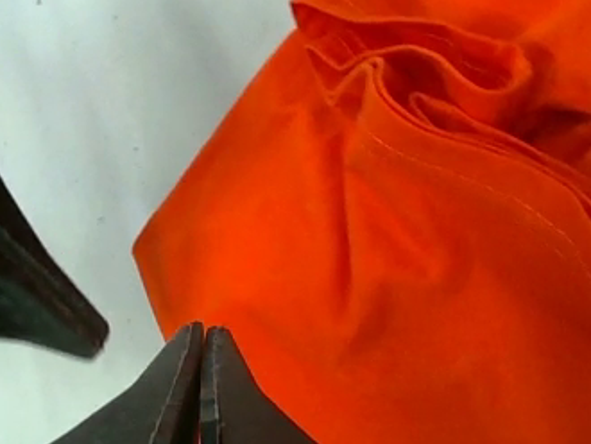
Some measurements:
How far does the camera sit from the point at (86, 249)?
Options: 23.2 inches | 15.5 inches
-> 15.5 inches
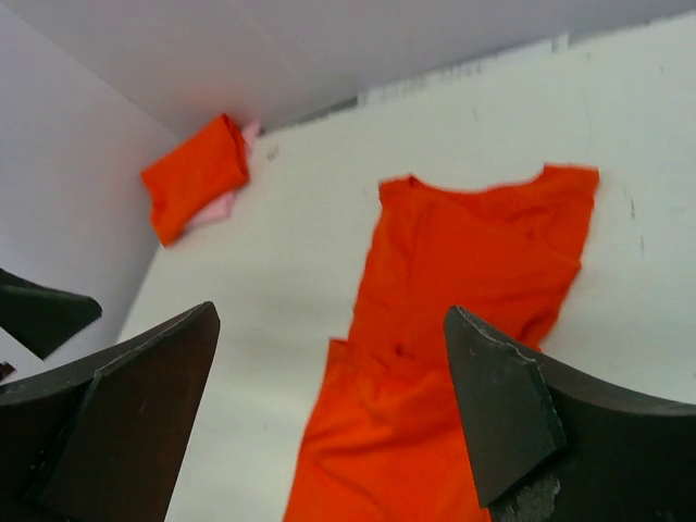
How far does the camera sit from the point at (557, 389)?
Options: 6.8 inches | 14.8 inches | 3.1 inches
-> 3.1 inches
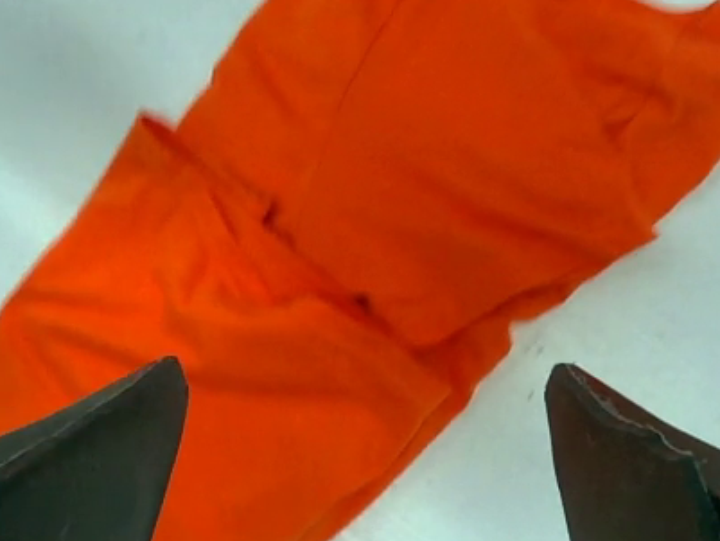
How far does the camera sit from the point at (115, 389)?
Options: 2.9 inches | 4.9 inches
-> 4.9 inches
